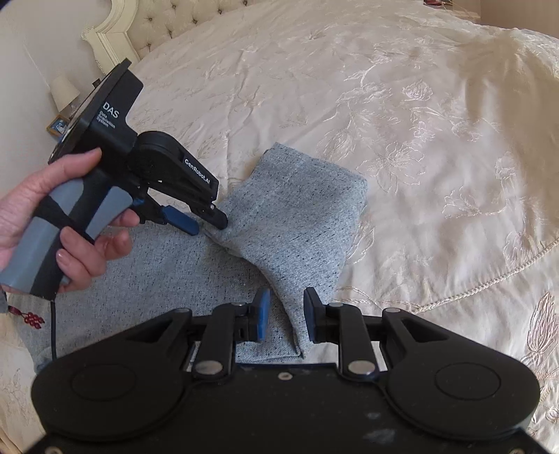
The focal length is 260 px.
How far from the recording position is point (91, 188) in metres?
0.15

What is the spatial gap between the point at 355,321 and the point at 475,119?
0.34m

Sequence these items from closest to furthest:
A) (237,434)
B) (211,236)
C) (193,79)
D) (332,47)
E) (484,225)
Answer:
(237,434) → (484,225) → (211,236) → (332,47) → (193,79)

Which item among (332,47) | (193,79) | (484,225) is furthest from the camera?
(193,79)

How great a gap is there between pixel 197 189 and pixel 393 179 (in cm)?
19.3

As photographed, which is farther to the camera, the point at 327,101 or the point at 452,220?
the point at 327,101

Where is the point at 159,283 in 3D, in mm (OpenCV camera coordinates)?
(-135, 55, 249)

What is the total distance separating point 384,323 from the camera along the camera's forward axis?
86 millimetres

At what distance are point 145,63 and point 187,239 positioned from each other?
50.79 inches

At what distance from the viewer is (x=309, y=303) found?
111 millimetres

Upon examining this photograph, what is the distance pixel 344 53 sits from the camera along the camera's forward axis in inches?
18.41

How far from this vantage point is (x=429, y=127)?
0.28 m

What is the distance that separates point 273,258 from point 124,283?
0.632 feet

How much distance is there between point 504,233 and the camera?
0.18 meters

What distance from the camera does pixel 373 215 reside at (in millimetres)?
240

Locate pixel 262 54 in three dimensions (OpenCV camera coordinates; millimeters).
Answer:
(-68, -502, 608)

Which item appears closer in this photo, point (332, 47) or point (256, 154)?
point (256, 154)

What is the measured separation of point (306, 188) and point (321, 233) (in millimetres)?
61

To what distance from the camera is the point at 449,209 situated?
21.6 centimetres

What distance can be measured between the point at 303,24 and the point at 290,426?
41.19 inches

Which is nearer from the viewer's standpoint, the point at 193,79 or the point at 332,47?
the point at 332,47

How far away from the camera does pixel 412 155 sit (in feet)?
0.86

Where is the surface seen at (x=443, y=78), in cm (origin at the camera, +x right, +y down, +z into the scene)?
(26.2, -25.8, 32.1)
